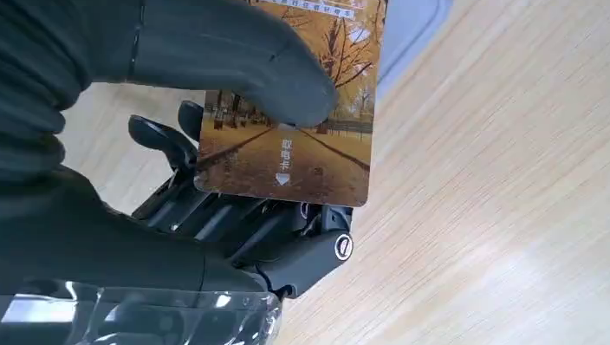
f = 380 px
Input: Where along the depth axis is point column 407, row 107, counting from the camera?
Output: I'd estimate 184 millimeters.
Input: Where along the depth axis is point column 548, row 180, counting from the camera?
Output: I'd estimate 227 millimeters.
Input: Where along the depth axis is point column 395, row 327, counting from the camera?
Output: I'd estimate 306 millimeters.
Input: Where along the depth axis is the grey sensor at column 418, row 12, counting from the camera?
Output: I'd estimate 130 millimeters.
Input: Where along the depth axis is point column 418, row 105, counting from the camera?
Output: I'd estimate 184 millimeters.
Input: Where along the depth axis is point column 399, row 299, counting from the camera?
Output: I'd estimate 283 millimeters.
